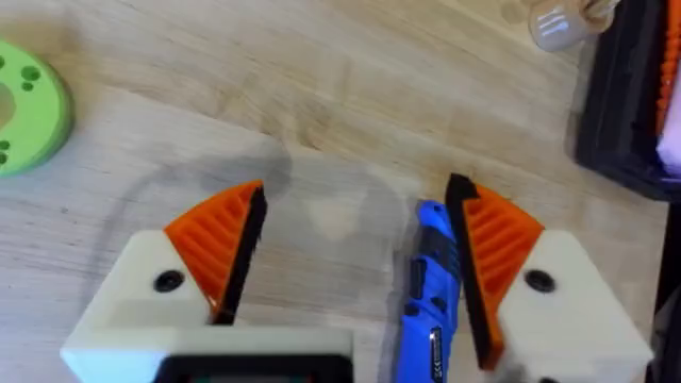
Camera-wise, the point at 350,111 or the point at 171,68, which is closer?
point at 171,68
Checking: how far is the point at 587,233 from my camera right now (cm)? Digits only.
45
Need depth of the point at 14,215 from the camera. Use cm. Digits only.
26
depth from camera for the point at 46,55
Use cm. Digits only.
27
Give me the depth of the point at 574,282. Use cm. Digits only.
12
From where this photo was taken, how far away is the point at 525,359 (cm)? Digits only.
10
